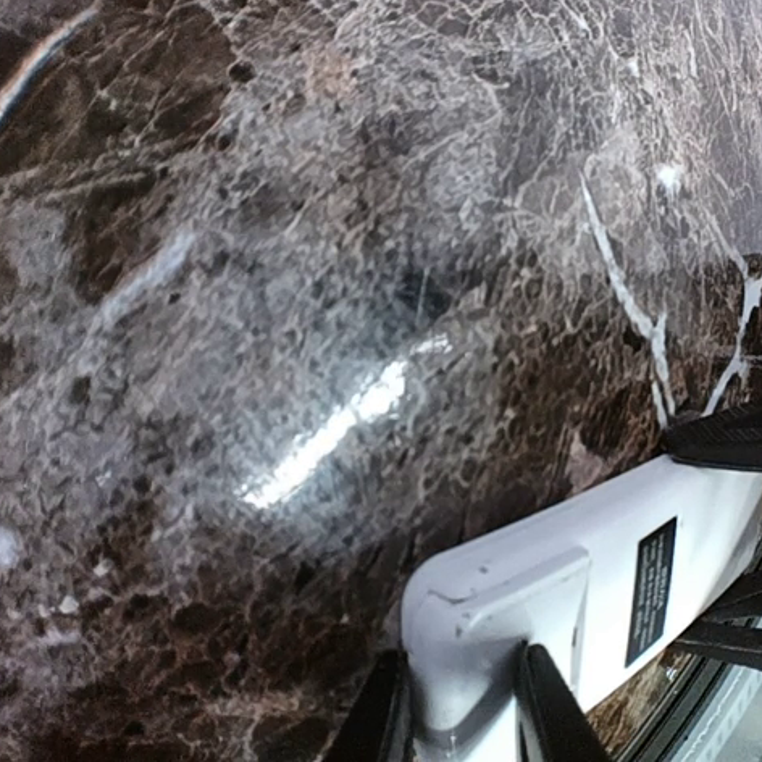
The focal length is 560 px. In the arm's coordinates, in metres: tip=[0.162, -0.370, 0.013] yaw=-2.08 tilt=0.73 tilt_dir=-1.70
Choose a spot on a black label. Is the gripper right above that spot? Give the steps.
Black label: at (654, 561)
Spot straight below the gripper: (466, 670)
Gap right in the image ≈ 0.048 m
Gap up in the image ≈ 0.008 m
Image right, in the arm's axes = (cos(yaw), sin(yaw)) = (cos(-2.08), sin(-2.08)) = (-0.487, -0.873)
Image up, in the arm's axes = (-sin(yaw), cos(yaw)) = (0.873, -0.487)
Move = gap right · image right + gap up · image up = 0.048 · (-0.487, -0.873) + 0.008 · (0.873, -0.487) = (-0.016, -0.046) m
Goal = tip + move = (0.162, -0.370) + (-0.016, -0.046) = (0.146, -0.416) m
Distance to move = √((-0.016)² + (-0.046)²) = 0.049 m
Lined up (within 0.02 m)? 0.049 ≥ 0.02, so no
